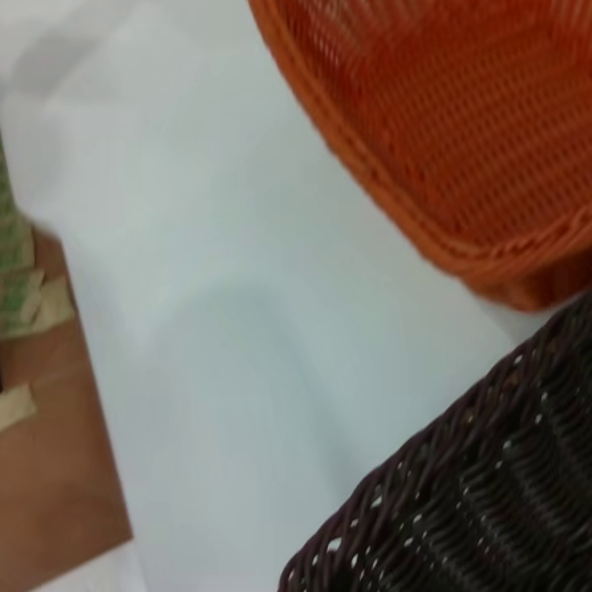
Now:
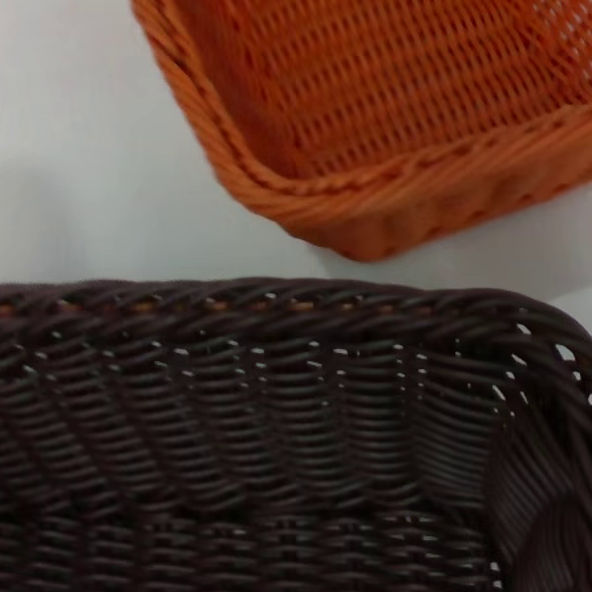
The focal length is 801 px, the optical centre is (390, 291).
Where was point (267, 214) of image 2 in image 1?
[466, 277]
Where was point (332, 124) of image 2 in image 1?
[485, 209]
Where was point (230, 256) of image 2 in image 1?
[420, 329]
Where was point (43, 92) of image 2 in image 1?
[247, 226]
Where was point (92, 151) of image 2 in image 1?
[294, 265]
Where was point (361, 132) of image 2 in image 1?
[511, 210]
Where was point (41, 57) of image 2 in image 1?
[241, 200]
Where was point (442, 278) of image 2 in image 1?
out of view
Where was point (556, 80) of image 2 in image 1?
out of view
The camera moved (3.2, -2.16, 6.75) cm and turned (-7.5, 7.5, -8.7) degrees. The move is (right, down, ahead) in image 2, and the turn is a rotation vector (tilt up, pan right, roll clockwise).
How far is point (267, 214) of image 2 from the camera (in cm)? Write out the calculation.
In image 1: (466, 277)
Lens distortion: small
Without the rotation = (466, 277) rotated by (7.5, -7.5, 8.7) degrees = (371, 176)
Shift in x = 371 - 267 = 104 px
Pixels from centre = 371 - 390 = -19 px
Depth = (focal length * move right - pixels from centre * move ahead) / shift = (801 * 3.2 - (-19) * 6.75) / 104 = (2563.2 - (-128.25)) / 104 = 2691.45 / 104 = 25.9 cm
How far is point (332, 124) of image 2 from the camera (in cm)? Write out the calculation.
In image 1: (485, 209)
Lens distortion: small
Without the rotation = (485, 209) rotated by (7.5, -7.5, 8.7) degrees = (400, 110)
Shift in x = 400 - 332 = 68 px
Pixels from centre = 400 - 390 = 10 px
Depth = (focal length * move right - pixels from centre * move ahead) / shift = (801 * 3.2 - 10 * 6.75) / 68 = (2563.2 - 67.5) / 68 = 2495.7 / 68 = 36.7 cm
